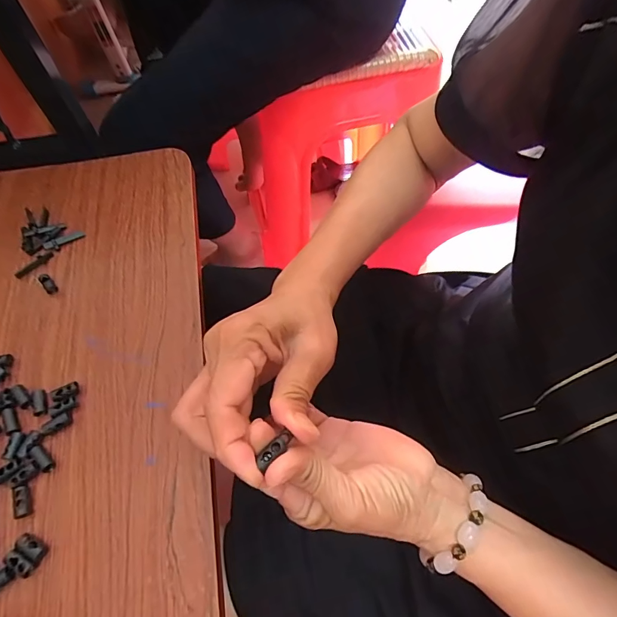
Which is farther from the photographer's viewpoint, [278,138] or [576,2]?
[278,138]

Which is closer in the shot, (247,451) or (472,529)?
(247,451)

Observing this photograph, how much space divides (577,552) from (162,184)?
1.467 ft

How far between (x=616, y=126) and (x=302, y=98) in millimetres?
474

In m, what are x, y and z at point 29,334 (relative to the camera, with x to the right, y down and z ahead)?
(-0.232, 0.022, 0.326)

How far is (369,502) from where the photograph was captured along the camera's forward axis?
20.9 cm

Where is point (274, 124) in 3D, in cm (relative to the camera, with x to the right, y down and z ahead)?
(-5.5, -29.8, 63.3)

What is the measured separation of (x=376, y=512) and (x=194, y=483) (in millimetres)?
130

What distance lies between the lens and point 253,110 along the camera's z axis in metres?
0.560

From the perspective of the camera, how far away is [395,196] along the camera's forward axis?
0.339 meters

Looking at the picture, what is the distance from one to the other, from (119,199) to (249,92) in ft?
0.819

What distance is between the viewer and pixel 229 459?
194 mm

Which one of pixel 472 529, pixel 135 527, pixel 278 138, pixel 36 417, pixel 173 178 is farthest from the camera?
pixel 278 138

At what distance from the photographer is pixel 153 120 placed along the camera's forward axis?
1.820 feet

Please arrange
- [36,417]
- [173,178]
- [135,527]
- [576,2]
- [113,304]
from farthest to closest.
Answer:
[173,178]
[113,304]
[36,417]
[135,527]
[576,2]

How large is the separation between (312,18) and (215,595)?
57.4cm

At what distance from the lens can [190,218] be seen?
1.246 feet

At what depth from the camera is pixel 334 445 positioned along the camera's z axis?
268mm

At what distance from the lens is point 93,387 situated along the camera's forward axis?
30.0cm

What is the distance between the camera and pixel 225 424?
0.643 ft

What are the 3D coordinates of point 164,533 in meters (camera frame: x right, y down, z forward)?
(-0.092, 0.145, 0.252)

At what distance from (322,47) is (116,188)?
0.314m

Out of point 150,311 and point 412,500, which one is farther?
point 150,311
